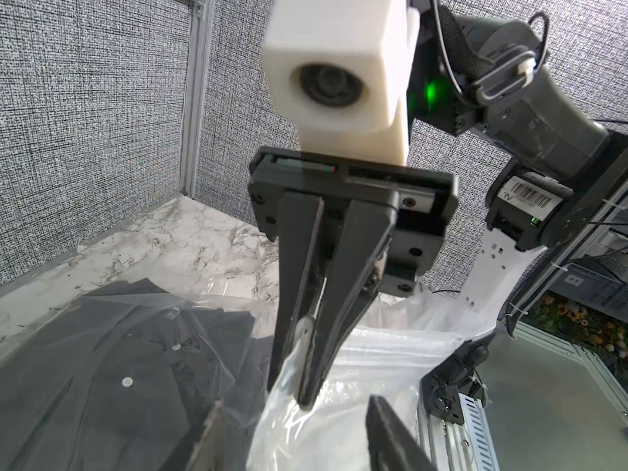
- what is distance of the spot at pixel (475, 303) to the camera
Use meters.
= 0.46
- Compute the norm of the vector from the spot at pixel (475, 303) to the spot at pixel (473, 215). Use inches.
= 15
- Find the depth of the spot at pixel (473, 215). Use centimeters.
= 78
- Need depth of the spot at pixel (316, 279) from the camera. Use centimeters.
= 13
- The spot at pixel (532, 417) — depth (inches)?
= 24
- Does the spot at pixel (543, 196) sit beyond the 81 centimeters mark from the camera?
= nope
